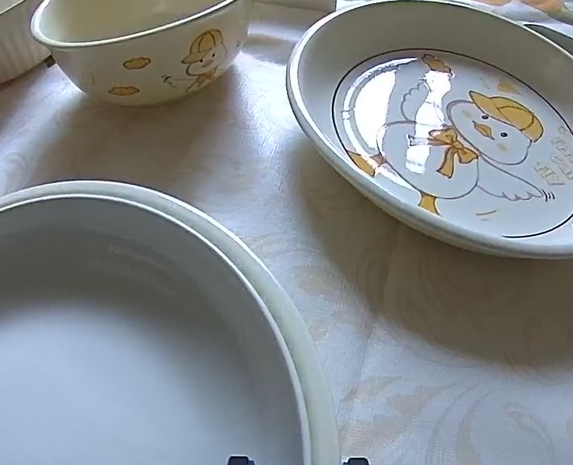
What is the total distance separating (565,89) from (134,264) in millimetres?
235

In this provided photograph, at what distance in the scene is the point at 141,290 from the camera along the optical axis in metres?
0.156

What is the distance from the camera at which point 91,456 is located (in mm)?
130

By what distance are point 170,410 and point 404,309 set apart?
3.42 inches

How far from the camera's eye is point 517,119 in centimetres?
22.3

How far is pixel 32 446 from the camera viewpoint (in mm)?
131

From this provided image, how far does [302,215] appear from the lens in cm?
18.8

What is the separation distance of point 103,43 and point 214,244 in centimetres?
11.3

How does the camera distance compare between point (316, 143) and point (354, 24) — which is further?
point (354, 24)

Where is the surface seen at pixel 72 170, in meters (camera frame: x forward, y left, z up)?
(0.207, 0.098, 0.033)

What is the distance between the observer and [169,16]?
26.7cm

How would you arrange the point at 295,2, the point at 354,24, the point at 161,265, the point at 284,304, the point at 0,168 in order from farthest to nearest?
the point at 295,2, the point at 354,24, the point at 0,168, the point at 161,265, the point at 284,304

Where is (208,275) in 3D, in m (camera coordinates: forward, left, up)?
(0.143, 0.023, -0.013)

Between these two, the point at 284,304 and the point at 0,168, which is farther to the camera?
the point at 0,168

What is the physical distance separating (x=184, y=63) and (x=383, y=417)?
0.560ft

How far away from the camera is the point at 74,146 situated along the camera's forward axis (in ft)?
0.713

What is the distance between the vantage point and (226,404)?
5.21 inches

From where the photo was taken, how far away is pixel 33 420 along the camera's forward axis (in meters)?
0.136

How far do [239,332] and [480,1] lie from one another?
28.57 inches

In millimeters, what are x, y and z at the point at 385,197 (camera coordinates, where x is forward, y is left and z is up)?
(164, -34, 13)

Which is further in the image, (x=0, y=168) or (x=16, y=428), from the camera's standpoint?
(x=0, y=168)

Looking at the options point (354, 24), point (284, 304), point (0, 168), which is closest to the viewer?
point (284, 304)

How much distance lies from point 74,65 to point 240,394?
0.537 feet
